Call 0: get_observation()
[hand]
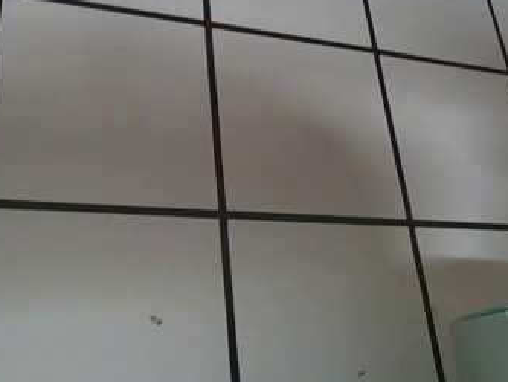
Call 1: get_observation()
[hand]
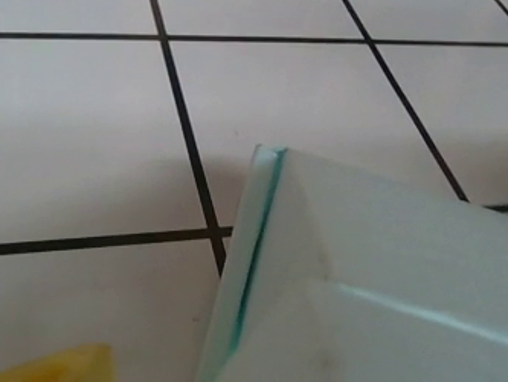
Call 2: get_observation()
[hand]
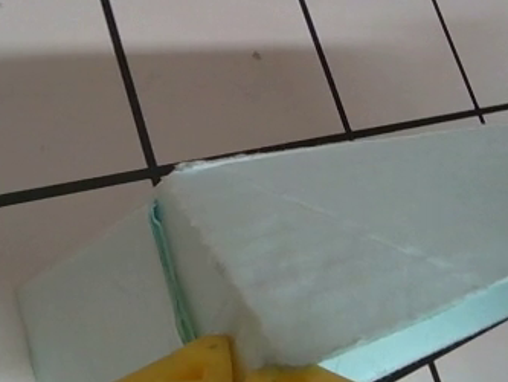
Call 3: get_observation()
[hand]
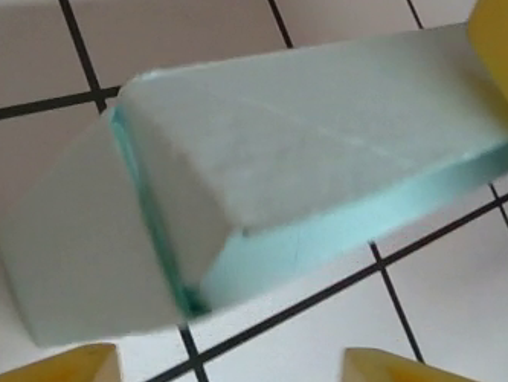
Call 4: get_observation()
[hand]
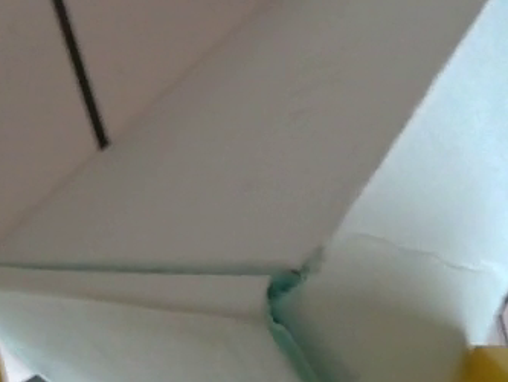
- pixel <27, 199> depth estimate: 15.2 centimeters
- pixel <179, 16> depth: 19.2 centimeters
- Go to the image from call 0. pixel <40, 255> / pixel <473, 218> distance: 21.9 centimeters
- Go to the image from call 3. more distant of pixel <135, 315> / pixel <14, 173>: Pixel <14, 173>
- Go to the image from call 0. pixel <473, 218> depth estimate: 32.4 centimeters
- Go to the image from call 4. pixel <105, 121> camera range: 17.0 centimeters
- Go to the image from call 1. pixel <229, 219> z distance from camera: 20.1 centimeters
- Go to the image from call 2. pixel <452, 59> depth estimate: 33.3 centimeters
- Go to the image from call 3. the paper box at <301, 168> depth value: 9.8 centimeters
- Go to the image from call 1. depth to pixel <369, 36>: 29.0 centimeters
